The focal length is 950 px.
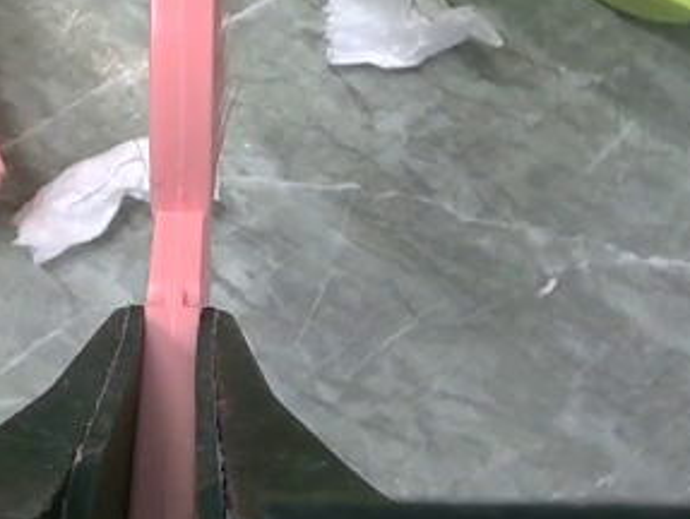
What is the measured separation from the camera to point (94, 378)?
0.109 m

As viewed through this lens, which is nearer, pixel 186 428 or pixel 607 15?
pixel 186 428

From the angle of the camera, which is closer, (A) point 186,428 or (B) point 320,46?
(A) point 186,428

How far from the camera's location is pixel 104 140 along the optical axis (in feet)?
1.212

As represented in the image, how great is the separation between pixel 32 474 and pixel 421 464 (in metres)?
0.304

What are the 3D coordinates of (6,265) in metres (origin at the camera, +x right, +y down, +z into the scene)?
(-0.135, 0.003, 0.363)

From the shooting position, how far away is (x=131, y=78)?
1.219 feet

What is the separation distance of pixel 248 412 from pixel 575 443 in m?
0.299

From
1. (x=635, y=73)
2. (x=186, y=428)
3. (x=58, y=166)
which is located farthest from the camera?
(x=635, y=73)

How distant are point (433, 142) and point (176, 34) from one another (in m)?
0.251

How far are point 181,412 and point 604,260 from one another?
0.308 meters

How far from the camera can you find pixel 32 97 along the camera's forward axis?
367 mm

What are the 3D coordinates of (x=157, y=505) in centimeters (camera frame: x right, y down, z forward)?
(-2.2, 2.9, 11.1)

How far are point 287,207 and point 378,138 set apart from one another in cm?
4.6

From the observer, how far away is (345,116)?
37.9 cm

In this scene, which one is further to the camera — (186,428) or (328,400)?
(328,400)

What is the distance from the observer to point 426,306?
378mm

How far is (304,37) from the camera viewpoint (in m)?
0.379

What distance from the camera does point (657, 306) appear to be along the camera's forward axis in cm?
38.6

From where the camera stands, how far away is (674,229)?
0.389 metres

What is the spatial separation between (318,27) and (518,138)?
90mm

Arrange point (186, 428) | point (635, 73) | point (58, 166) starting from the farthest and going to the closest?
point (635, 73) → point (58, 166) → point (186, 428)

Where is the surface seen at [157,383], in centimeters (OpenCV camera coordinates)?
(-2.5, 1.6, 12.3)
